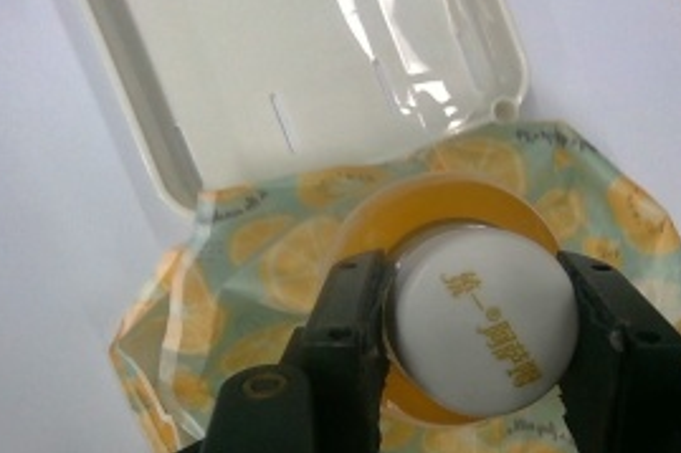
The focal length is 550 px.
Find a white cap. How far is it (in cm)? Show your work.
Position in the image: (484, 325)
Endpoints: (483, 229), (483, 416)
Apparent span = 416 - 229 = 187 px
True span: about 3.2 cm
Distance = focal length * true span / apparent span = 550 * 3.2 / 187 = 9.4 cm
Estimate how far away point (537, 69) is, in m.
0.344
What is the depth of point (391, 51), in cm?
32.1
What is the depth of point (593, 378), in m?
0.087
